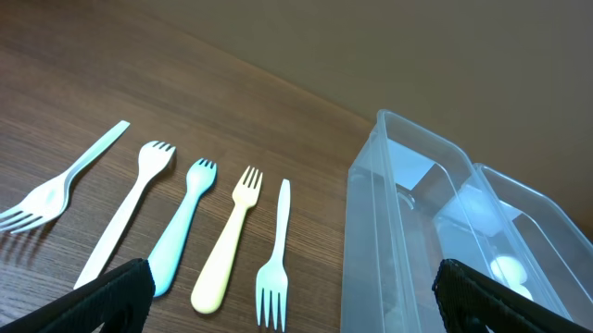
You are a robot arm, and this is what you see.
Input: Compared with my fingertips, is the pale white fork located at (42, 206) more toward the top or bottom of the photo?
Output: Top.
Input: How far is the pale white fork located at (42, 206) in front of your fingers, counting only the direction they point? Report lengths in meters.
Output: 0.109m.
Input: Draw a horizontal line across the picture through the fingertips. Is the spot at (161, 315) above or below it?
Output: Below.
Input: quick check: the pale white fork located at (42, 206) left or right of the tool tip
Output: Left.
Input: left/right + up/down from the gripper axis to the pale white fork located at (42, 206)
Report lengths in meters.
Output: 0.183m left, then 0.048m down.
